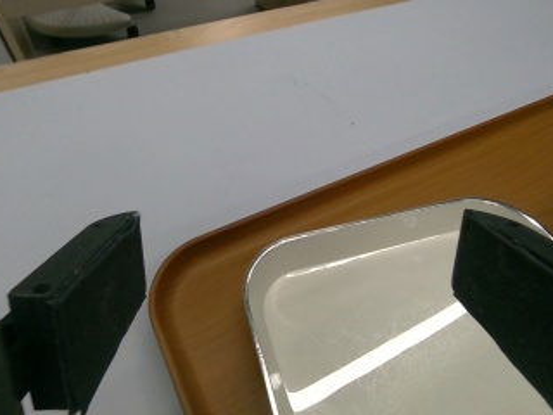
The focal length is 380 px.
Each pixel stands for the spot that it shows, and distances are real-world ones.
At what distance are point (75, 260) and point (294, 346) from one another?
0.11 meters

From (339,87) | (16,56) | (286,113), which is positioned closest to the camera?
(286,113)

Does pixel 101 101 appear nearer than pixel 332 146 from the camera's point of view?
No

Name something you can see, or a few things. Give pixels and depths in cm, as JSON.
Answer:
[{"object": "plate", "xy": [375, 303], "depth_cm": 17.8}]

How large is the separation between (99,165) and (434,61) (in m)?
0.30

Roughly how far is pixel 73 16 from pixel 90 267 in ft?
5.95

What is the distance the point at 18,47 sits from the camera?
1.09 metres

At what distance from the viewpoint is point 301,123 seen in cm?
27.4

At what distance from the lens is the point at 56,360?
62mm

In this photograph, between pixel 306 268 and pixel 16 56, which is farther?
pixel 16 56

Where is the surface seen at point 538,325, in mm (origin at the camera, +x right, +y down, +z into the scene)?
(50, 23, 74)

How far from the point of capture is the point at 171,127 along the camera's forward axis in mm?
268

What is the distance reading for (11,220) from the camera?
20.6 centimetres

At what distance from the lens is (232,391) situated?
0.15 m

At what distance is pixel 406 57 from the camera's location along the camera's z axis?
0.35 meters

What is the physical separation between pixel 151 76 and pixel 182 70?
0.090 feet

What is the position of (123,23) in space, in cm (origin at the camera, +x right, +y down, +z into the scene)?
(-65.4, -78.6, 156.3)

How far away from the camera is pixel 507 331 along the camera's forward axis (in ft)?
0.27
